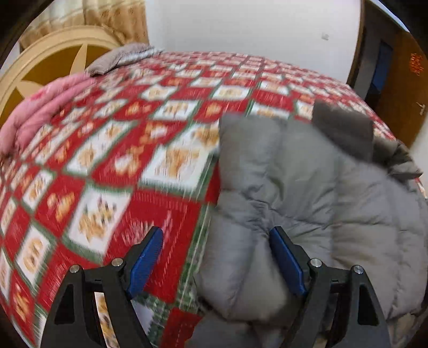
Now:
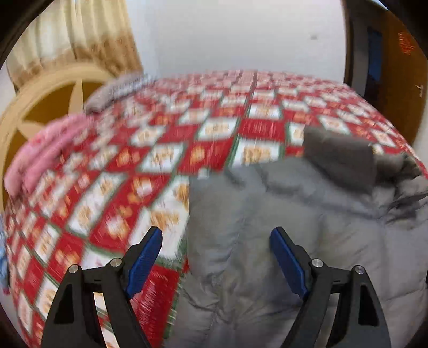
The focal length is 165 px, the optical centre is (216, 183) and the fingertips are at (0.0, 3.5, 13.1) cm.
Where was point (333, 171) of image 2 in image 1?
[338, 138]
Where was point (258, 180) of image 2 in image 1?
[279, 127]
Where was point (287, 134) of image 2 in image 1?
[296, 107]
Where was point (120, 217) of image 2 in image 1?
[130, 156]
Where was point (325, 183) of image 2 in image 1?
[333, 144]
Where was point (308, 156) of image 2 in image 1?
[317, 123]
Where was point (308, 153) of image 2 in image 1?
[317, 121]
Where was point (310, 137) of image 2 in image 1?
[319, 107]
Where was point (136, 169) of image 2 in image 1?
[147, 117]
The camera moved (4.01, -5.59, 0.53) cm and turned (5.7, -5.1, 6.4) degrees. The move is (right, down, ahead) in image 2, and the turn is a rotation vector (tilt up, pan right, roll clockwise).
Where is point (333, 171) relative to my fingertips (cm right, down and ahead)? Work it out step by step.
Same point in image 1: (338, 138)
Lens distortion: too large to triangulate
Estimated depth ≈ 17.1 cm
Right of the camera ≈ 14.9 cm
Down from the camera ≈ -1.5 cm
From the fingertips = (right, down, depth) − fingertips = (14.9, -1.5, 17.1) − (0.0, 3.5, 13.1) = (14.9, -5.0, 4.0) cm
Between the fingers? no
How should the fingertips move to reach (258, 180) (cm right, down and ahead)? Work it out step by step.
Same point in image 1: (279, 127)
Lens distortion: too large to triangulate
Estimated depth ≈ 17.9 cm
Right of the camera = (x − centre x) × depth / focal length = (258 − 216) × 17.9 / 165 = 4.6 cm
Down from the camera = (y − centre y) × depth / focal length = (180 − 183) × 17.9 / 165 = -0.3 cm
From the fingertips = (right, down, depth) − fingertips = (4.6, -0.3, 17.9) − (0.0, 3.5, 13.1) = (4.6, -3.8, 4.8) cm
Between the fingers? no
